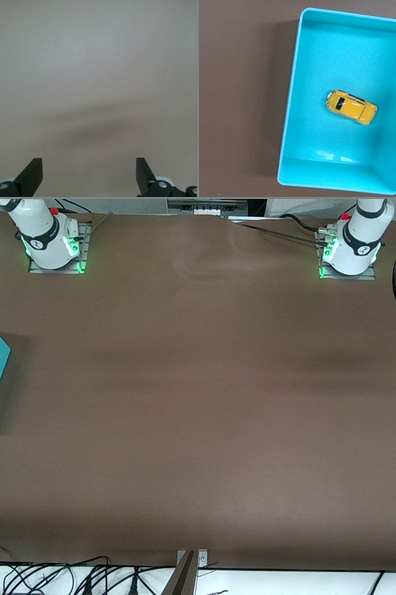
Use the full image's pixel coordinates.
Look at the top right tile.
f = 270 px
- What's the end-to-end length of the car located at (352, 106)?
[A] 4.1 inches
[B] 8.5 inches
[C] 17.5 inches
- [A]
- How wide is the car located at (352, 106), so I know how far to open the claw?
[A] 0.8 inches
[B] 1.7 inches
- [B]
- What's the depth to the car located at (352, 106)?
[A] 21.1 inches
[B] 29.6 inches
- [A]
